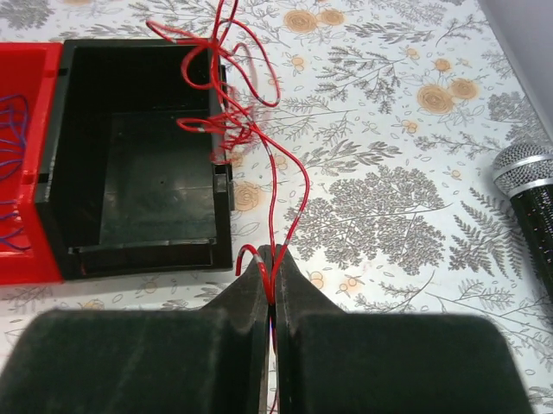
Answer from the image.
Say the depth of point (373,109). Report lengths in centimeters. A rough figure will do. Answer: It's about 36 centimeters away.
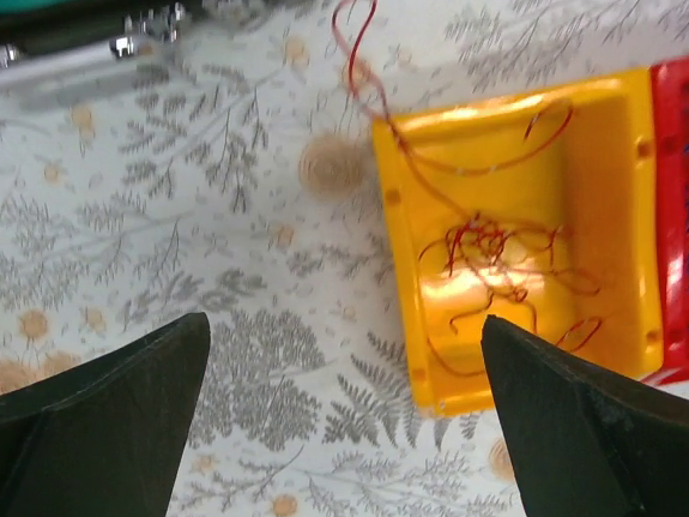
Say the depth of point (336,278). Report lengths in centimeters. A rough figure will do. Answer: It's about 30 centimeters away.
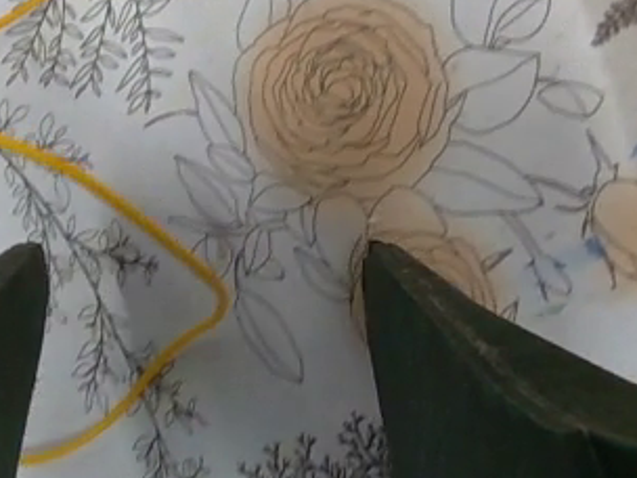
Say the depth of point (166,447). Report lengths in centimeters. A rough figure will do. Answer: It's about 17 centimeters away.
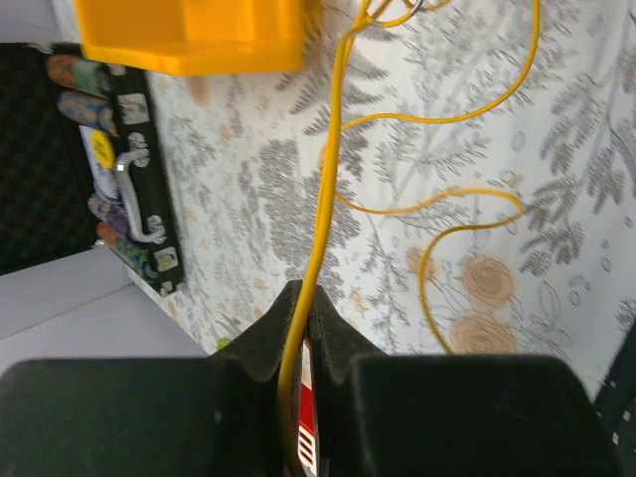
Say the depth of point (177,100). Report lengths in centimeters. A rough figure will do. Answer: It's about 37 centimeters away.
